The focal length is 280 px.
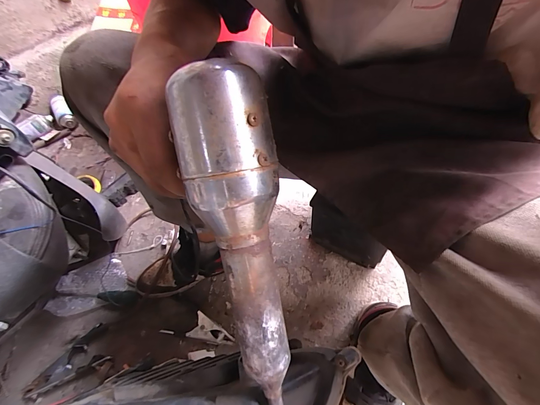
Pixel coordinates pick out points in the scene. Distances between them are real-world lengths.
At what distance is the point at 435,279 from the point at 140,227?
0.706 metres

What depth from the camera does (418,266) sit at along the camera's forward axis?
24.0 cm

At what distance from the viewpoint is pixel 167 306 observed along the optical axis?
0.625 metres

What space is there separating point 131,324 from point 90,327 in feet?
0.279

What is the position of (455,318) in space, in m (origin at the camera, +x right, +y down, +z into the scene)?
(0.136, 0.085, 0.205)

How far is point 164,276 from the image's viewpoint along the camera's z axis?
60.3 centimetres

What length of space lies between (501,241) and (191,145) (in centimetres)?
22.9

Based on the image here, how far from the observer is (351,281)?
2.051 ft

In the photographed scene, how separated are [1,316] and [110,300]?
216mm

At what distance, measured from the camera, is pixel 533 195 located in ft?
0.746

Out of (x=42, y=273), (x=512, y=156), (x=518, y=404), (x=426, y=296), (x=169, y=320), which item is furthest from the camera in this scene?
(x=169, y=320)

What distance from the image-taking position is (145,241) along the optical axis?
72.9 cm

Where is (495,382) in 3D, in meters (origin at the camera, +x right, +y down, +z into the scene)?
(0.133, 0.106, 0.164)

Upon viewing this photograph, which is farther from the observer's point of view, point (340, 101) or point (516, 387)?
point (340, 101)

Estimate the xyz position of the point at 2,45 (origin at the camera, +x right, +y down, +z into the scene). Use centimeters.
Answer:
(-81.8, -48.2, 85.4)

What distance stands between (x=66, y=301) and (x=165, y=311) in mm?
233

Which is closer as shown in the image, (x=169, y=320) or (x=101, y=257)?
(x=169, y=320)

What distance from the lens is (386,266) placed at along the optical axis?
634 mm

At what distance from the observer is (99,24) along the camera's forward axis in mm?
863

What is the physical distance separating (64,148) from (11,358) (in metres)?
0.634

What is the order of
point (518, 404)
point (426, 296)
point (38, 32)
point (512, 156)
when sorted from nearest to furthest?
1. point (518, 404)
2. point (426, 296)
3. point (512, 156)
4. point (38, 32)

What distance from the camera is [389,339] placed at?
337 millimetres
